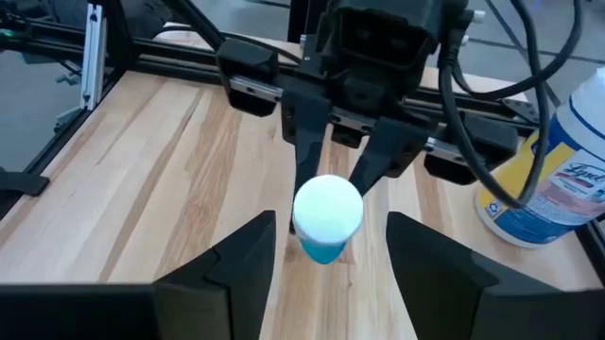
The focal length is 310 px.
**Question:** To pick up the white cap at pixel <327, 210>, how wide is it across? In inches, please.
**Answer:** 0.9 in

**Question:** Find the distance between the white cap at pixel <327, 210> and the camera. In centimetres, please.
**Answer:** 9.8 cm

